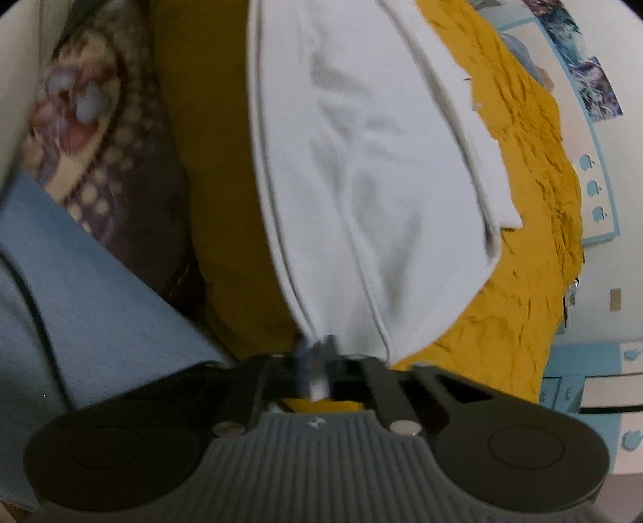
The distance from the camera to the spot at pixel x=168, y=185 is 21.9 centimeters.
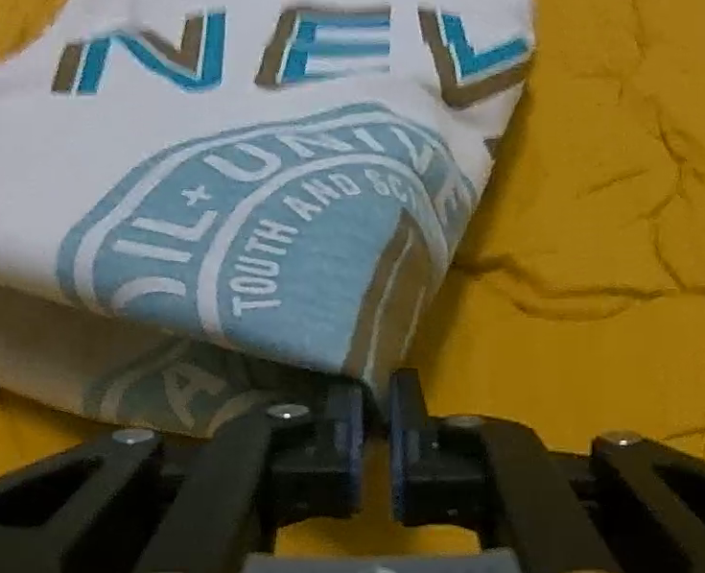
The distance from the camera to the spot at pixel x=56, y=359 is 18.0 centimeters.
